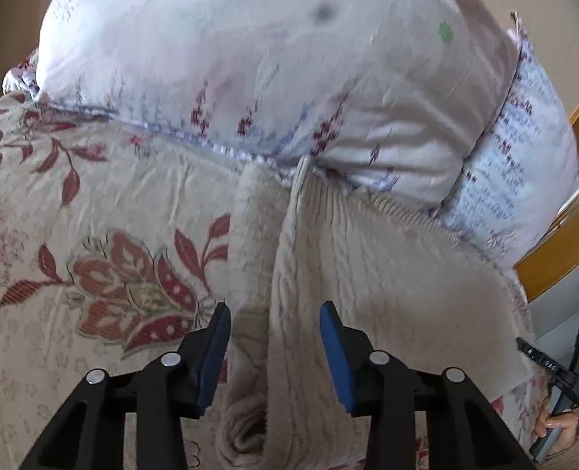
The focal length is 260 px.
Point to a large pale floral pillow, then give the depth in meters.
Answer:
(261,65), 0.156 meters

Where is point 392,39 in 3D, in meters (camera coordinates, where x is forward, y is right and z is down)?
(0.147, 0.080, -0.149)

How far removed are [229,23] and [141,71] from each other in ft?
0.237

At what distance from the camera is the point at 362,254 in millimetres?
222

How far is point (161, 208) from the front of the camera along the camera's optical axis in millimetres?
163

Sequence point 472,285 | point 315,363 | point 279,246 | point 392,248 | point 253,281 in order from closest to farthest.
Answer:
point 315,363, point 253,281, point 279,246, point 392,248, point 472,285

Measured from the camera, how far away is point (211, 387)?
0.071 metres

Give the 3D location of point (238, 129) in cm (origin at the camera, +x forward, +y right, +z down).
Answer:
(19.8, -4.1, -8.6)

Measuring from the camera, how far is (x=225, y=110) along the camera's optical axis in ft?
0.591

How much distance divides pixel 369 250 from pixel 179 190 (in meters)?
0.169

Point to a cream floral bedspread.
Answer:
(43, 222)

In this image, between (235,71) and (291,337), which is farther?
(235,71)

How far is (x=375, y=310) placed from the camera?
191mm

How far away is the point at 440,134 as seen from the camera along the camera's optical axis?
0.233 metres

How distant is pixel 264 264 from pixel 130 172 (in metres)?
0.122

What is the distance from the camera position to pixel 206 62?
5.79 inches

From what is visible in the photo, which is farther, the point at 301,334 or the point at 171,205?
the point at 171,205

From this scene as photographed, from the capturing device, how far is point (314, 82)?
0.557ft

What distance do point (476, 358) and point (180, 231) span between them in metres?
0.330
